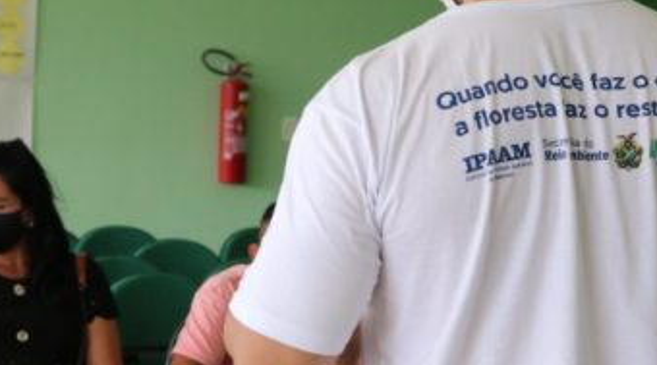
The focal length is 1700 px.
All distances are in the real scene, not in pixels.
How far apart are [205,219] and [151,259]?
107 inches

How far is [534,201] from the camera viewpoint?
4.75 feet

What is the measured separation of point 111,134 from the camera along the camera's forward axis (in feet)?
29.9

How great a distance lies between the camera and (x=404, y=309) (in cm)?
146

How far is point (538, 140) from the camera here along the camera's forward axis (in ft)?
4.75

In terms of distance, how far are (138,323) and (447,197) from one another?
12.3 ft

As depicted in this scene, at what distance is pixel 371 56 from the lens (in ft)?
4.81

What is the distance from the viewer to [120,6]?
910 centimetres

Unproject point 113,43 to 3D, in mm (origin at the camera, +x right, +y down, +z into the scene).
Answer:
(-1157, -746, 9084)

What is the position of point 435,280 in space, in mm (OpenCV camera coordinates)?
(90, 83, 1445)

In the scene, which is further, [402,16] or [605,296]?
[402,16]

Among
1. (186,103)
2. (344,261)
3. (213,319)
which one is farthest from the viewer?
(186,103)

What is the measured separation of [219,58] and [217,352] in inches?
218

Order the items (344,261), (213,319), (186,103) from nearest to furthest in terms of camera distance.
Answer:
1. (344,261)
2. (213,319)
3. (186,103)

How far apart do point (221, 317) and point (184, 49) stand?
18.1 ft

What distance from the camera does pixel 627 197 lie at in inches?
58.2

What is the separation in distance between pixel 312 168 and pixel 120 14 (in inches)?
307

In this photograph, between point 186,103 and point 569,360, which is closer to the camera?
point 569,360

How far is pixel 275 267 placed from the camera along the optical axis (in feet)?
4.73

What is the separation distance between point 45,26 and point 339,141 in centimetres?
773

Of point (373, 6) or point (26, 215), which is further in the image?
point (373, 6)

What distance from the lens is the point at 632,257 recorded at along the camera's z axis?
1.49m

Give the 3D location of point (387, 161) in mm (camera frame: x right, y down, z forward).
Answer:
(49, -18, 1414)
